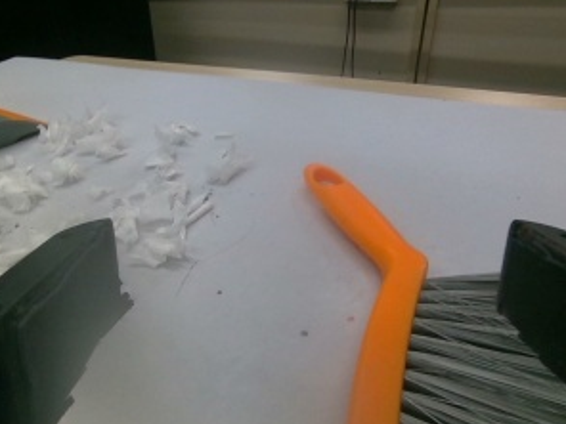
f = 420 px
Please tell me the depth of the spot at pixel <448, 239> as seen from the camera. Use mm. 224 mm.
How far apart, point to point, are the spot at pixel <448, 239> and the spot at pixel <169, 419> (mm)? 161 mm.
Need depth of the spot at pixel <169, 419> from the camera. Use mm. 146 mm.
